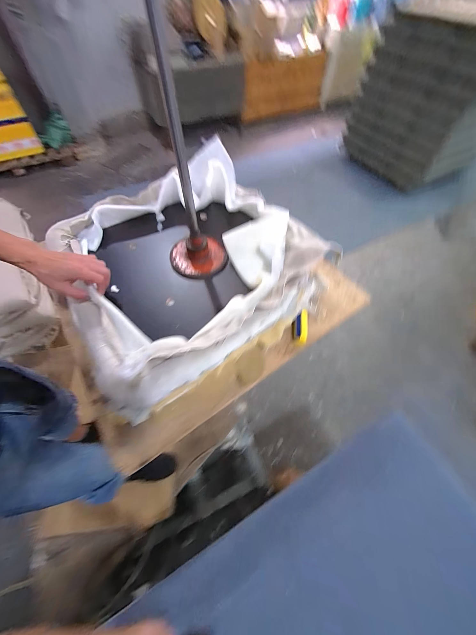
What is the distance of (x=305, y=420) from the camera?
157.1 centimetres

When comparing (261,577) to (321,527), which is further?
(321,527)

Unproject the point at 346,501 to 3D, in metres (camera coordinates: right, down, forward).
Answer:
(0.305, 0.516, 0.651)

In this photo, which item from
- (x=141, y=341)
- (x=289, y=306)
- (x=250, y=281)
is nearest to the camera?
(x=141, y=341)

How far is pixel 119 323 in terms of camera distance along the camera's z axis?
0.477m

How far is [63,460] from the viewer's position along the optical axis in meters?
0.548

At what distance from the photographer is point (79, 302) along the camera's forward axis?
0.505 metres

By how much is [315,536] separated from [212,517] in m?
0.765

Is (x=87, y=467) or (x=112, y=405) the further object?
(x=87, y=467)

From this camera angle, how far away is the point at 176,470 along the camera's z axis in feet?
3.571

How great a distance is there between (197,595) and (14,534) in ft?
3.684

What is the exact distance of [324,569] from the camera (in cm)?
56.9

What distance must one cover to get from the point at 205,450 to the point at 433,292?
214.7 centimetres

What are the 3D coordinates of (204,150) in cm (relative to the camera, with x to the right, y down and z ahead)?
(-9.9, -48.7, 67.6)

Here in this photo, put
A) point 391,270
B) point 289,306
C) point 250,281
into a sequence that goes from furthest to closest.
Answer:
point 391,270
point 250,281
point 289,306

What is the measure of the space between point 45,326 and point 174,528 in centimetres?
135.0

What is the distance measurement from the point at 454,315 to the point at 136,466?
249.9cm

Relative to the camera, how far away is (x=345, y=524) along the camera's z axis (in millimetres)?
616

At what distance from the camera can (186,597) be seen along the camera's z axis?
0.515 metres

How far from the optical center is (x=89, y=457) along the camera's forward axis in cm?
59.2

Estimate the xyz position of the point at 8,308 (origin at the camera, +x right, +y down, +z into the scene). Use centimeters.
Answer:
(-118.6, -4.7, 119.4)

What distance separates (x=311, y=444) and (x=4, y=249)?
164.3 centimetres
